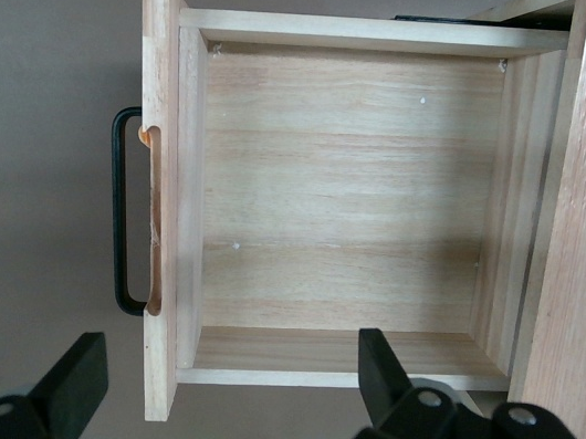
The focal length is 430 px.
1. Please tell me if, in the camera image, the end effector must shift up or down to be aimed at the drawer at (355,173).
up
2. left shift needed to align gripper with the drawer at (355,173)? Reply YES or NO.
NO
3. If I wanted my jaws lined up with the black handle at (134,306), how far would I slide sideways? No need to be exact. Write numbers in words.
left: ninety millimetres
